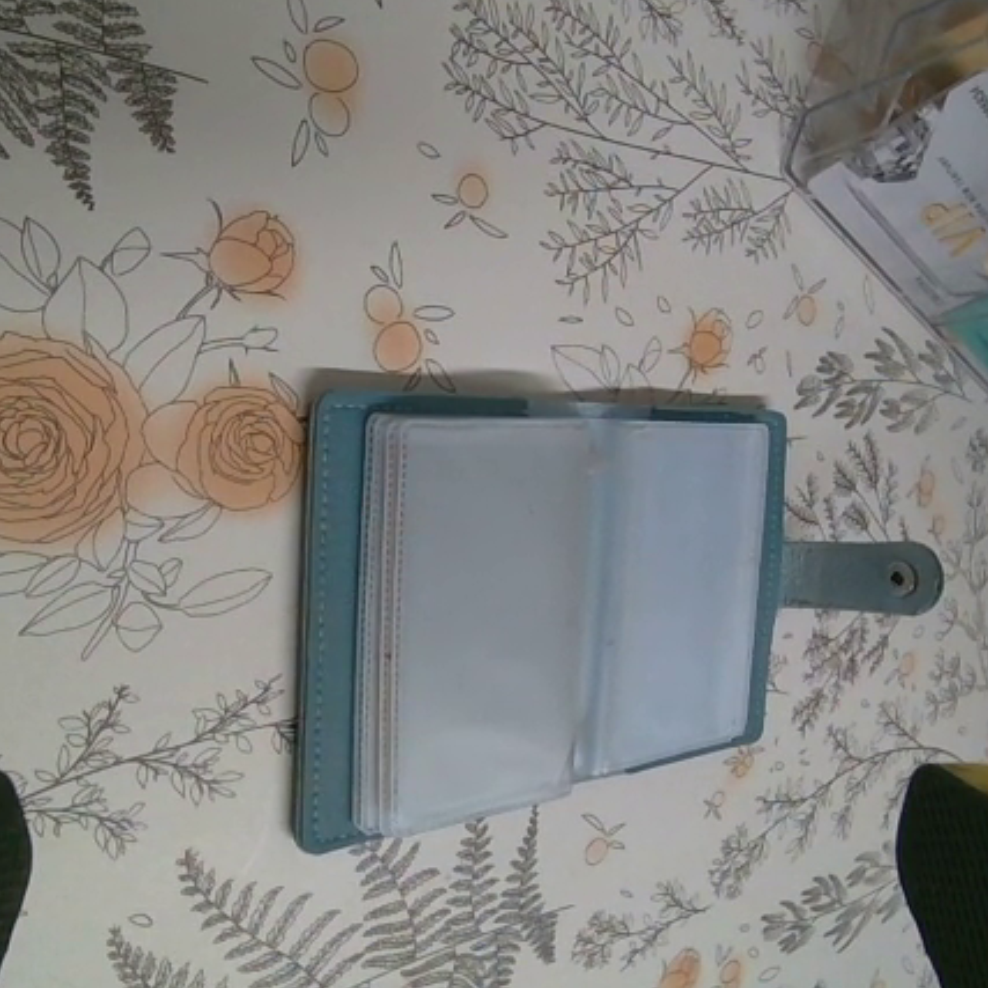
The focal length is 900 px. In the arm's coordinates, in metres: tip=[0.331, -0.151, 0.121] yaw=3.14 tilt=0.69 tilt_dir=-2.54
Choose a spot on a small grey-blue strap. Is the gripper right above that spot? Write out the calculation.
Small grey-blue strap: at (829, 577)
Spot straight below the gripper: (158, 620)
Gap right in the image ~ 0.201 m
Gap up in the image ~ -0.013 m (as if seen from straight overhead; perspective puts the point's pixel above the landing spot)
Image right, in the arm's axes = (cos(yaw), sin(yaw)) = (cos(3.14), sin(3.14)) = (-1.000, 0.002)
Image up, in the arm's axes = (-sin(yaw), cos(yaw)) = (-0.002, -1.000)
Move = gap right * image right + gap up * image up = 0.201 * (-1.000, 0.002) + (-0.013) * (-0.002, -1.000) = (-0.201, 0.013) m
Goal = tip + move = (0.331, -0.151) + (-0.201, 0.013) = (0.130, -0.138) m
Distance to move = sqrt((-0.201)**2 + 0.013**2) = 0.201 m
Lined up (within 0.02 m)? 0.201 >= 0.02, so no
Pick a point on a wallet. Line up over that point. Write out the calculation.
Wallet: at (544, 588)
Spot straight below the gripper: (158, 620)
Gap right in the image ~ 0.089 m
Gap up in the image ~ -0.003 m
Image right, in the arm's axes = (cos(yaw), sin(yaw)) = (cos(3.14), sin(3.14)) = (-1.000, 0.002)
Image up, in the arm's axes = (-sin(yaw), cos(yaw)) = (-0.002, -1.000)
Move = gap right * image right + gap up * image up = 0.089 * (-1.000, 0.002) + (-0.003) * (-0.002, -1.000) = (-0.089, 0.003) m
Goal = tip + move = (0.331, -0.151) + (-0.089, 0.003) = (0.242, -0.148) m
Distance to move = sqrt((-0.089)**2 + 0.003**2) = 0.089 m
Lined up already (within 0.02 m)? 0.089 >= 0.02, so no
